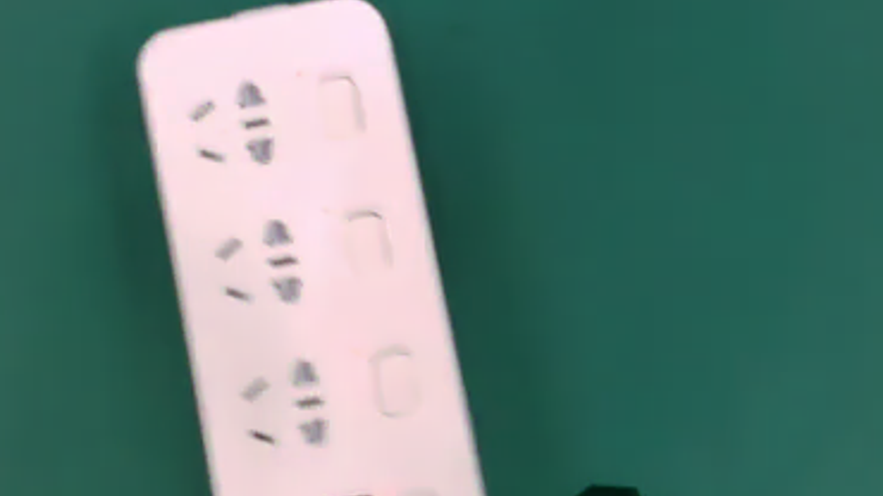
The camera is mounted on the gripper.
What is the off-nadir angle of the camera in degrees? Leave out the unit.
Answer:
4
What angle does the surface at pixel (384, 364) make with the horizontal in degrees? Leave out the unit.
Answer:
2
